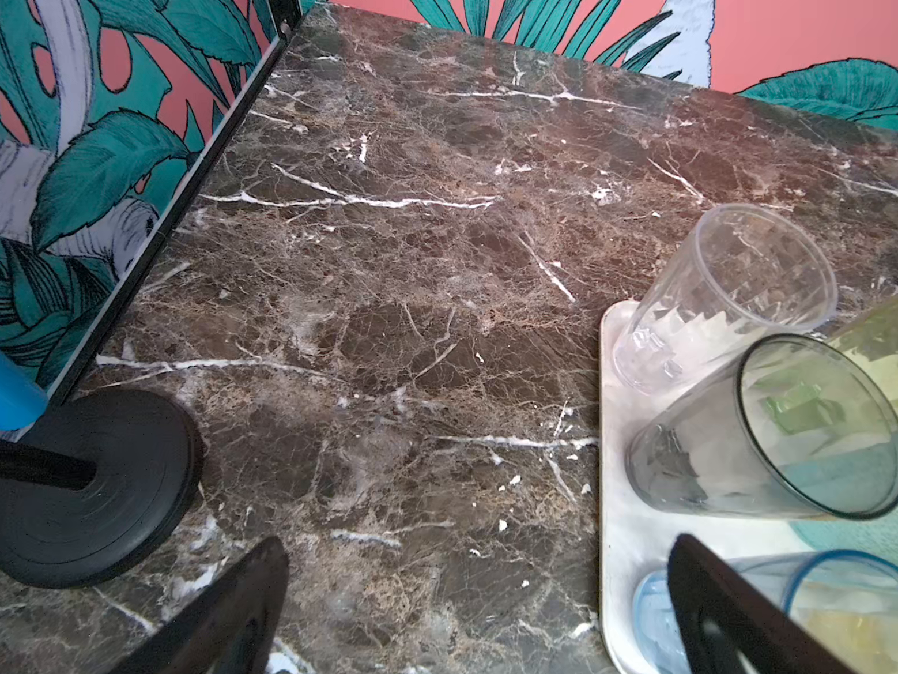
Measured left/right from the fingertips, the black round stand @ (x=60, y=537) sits 9.7 inches left.
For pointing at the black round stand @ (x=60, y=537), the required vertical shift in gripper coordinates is down.
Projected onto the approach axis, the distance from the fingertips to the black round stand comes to 3.6 inches.
